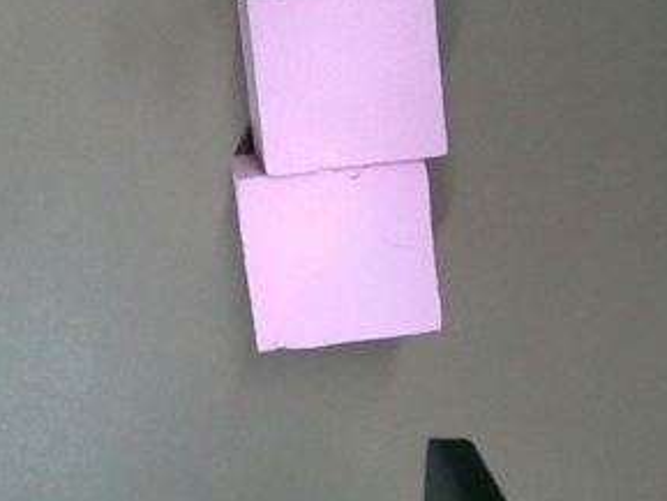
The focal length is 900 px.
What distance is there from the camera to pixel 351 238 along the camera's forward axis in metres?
0.304

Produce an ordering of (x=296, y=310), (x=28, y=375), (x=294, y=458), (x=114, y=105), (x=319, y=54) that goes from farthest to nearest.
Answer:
(x=294, y=458), (x=28, y=375), (x=114, y=105), (x=296, y=310), (x=319, y=54)

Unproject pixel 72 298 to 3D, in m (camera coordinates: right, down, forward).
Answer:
(-0.105, 0.020, 0.356)

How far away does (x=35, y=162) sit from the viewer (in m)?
0.341

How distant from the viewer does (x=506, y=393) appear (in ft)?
1.284

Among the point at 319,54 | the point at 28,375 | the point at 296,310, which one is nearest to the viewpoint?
the point at 319,54

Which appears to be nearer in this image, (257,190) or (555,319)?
(257,190)

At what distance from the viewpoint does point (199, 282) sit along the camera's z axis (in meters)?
0.362

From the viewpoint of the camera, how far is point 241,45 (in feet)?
1.115

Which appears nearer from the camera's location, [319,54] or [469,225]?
[319,54]

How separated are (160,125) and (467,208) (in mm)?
127

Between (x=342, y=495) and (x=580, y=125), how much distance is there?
181 mm

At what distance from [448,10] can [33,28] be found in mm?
162

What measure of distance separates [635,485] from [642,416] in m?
0.031

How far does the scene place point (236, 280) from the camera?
14.32 inches

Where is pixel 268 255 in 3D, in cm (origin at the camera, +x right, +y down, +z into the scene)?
(-2.2, 0.1, 30.1)

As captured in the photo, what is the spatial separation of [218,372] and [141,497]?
0.063 meters

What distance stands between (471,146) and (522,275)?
58mm

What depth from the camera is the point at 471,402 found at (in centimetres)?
39.0

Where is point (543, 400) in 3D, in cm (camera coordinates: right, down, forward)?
(8.6, 6.1, 39.4)

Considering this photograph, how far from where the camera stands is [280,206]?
0.298 meters

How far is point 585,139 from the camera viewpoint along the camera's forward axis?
0.369 metres

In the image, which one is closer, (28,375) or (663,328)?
(28,375)
